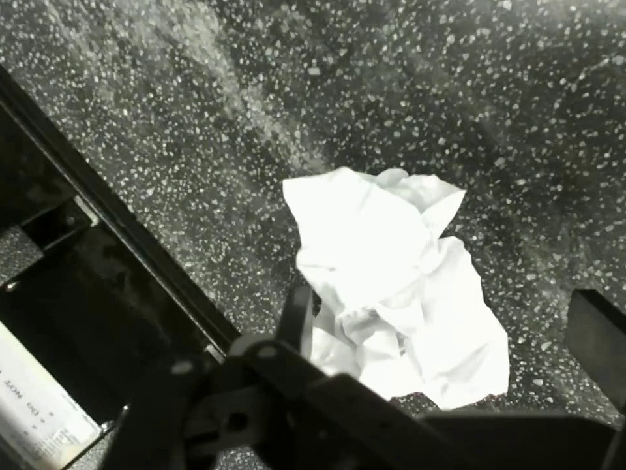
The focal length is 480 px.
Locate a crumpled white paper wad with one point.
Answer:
(388, 260)

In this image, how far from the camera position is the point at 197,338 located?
272 mm

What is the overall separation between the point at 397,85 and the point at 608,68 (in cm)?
7.7

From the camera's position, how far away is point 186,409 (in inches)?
3.63

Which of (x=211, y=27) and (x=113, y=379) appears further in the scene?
(x=113, y=379)

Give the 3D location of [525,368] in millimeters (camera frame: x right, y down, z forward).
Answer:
(100, 63, 217)

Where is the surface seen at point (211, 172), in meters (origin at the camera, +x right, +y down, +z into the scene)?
(-0.051, -0.032, 0.248)

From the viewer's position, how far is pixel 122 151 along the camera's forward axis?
0.265 meters

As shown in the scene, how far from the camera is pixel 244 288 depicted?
267 mm

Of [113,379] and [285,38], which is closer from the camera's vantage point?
[285,38]

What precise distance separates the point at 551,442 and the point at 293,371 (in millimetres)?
51

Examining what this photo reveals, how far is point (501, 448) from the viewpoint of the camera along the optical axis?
0.079 metres

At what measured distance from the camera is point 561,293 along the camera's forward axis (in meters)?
0.198

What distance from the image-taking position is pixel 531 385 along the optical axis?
0.719 ft

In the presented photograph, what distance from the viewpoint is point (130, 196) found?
275 millimetres

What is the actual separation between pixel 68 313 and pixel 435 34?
0.265m

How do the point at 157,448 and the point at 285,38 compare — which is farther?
the point at 285,38

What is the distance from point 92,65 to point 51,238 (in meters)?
0.090
